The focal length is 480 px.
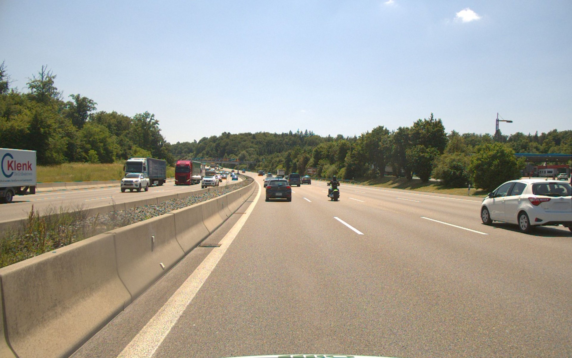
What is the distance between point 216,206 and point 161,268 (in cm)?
848

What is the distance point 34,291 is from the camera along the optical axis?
3.90 metres

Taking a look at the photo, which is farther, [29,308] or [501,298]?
[501,298]

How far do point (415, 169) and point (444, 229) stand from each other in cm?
6343

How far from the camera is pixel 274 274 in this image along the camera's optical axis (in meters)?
7.80

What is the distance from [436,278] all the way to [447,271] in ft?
2.35

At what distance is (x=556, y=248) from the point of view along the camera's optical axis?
10578 mm

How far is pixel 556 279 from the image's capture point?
24.3 ft

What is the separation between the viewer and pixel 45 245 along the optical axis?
6751 mm

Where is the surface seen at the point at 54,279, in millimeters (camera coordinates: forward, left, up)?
(4299, 2109, -882)

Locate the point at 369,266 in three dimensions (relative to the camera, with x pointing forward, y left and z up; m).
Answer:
(8.50, -1.39, -1.52)

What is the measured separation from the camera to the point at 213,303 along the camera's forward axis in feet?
19.4

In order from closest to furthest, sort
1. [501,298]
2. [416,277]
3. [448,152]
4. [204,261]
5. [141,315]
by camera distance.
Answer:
[141,315], [501,298], [416,277], [204,261], [448,152]

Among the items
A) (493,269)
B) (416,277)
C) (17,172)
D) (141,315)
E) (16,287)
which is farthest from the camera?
(17,172)

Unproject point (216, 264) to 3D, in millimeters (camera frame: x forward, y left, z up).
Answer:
(8603, 1323, -1506)

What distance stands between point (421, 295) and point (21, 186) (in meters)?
29.0

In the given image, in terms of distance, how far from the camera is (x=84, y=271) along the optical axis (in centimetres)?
485

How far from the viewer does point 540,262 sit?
8869mm

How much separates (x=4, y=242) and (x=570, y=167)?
83051 mm

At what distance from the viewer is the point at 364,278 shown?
7417 mm

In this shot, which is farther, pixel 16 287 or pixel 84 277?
pixel 84 277

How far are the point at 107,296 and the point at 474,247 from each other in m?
8.24

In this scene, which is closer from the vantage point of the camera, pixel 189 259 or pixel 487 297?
pixel 487 297
